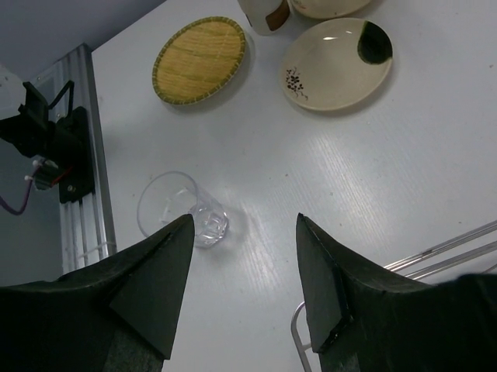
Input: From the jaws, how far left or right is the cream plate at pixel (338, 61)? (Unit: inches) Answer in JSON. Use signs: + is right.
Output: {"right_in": 4.8}
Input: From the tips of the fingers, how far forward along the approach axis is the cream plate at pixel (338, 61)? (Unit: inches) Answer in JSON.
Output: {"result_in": 12.9}
